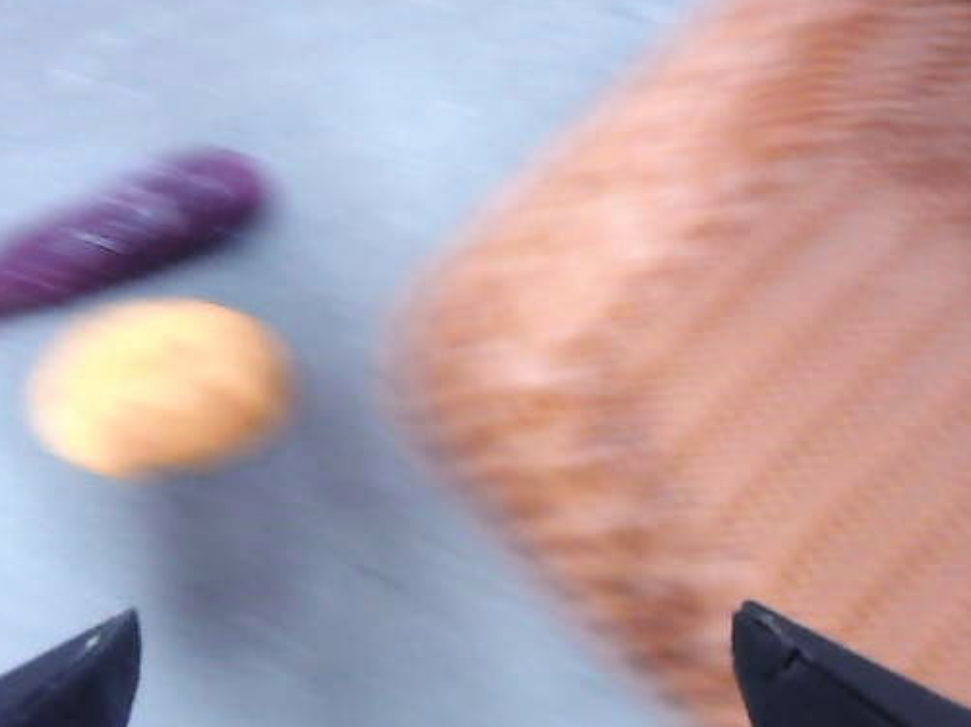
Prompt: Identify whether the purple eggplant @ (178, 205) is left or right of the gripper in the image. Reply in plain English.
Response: I'm going with left.

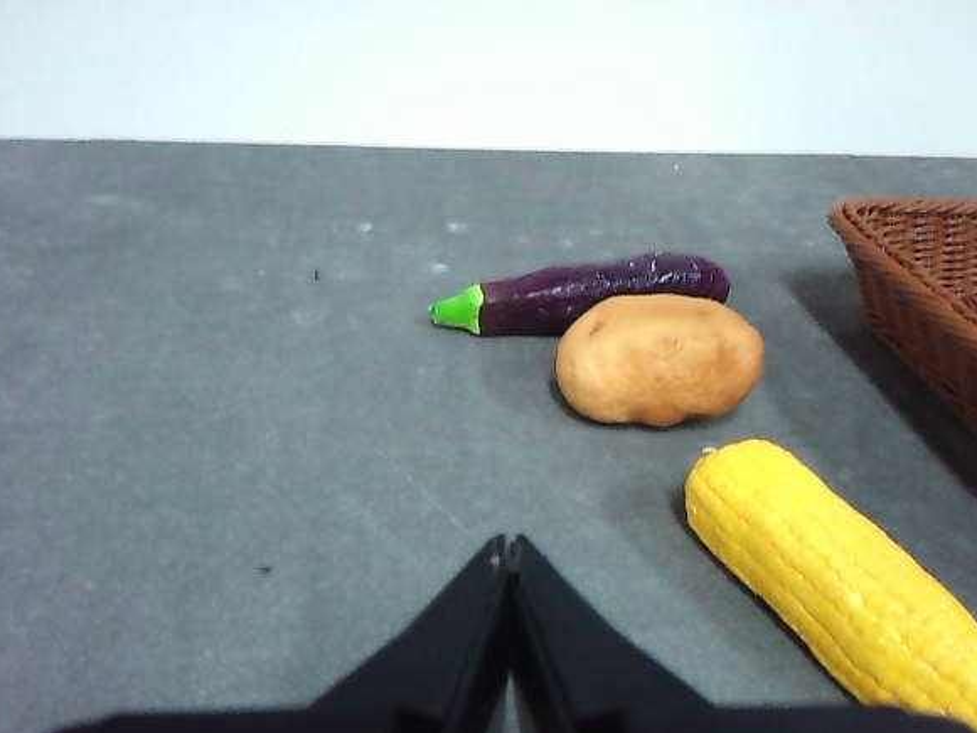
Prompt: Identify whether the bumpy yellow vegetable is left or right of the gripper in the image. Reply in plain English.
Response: I'm going with right.

